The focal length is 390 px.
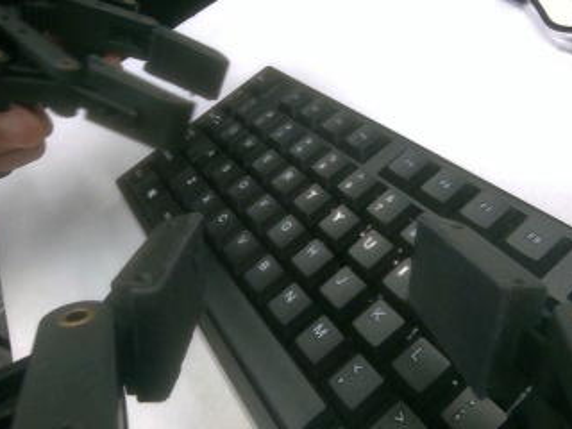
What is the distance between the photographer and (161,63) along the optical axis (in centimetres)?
20.2

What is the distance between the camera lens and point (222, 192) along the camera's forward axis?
20.4 centimetres

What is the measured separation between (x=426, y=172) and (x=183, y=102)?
0.106 meters

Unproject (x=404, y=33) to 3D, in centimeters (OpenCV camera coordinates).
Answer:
(8.3, -12.7, 27.3)

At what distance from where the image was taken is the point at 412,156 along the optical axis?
0.174 m

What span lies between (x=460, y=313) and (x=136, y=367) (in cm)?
6.4

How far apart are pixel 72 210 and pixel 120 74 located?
0.149m

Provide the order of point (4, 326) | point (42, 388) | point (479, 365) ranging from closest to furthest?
1. point (42, 388)
2. point (479, 365)
3. point (4, 326)

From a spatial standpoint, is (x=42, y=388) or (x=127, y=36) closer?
(x=42, y=388)

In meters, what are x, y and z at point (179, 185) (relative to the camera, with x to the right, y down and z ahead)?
(-0.059, -0.016, 0.214)

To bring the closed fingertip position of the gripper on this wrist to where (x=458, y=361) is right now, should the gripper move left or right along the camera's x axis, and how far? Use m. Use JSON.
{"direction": "right", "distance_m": 0.031}

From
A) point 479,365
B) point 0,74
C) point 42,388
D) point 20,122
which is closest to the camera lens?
point 42,388

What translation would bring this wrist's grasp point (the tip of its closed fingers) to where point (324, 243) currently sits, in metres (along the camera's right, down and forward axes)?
(0.011, 0.006, 0.056)

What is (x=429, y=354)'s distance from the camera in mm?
126

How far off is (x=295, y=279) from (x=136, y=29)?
5.79 inches

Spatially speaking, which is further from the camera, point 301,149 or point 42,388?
point 301,149

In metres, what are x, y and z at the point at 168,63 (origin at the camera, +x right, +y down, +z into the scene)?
(-0.062, -0.079, 0.202)

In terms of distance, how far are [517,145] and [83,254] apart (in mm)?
245

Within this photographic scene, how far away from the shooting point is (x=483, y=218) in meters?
0.147

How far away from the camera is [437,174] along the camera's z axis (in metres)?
0.165

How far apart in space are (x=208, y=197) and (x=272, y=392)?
103mm

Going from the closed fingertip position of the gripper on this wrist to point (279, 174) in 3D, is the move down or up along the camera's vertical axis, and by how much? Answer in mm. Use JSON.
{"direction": "up", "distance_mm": 27}

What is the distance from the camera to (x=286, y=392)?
0.438ft

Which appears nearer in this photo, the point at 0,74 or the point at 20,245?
the point at 0,74

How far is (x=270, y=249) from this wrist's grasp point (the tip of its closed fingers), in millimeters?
64

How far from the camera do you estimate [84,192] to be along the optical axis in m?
0.267

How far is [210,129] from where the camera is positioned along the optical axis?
0.776ft
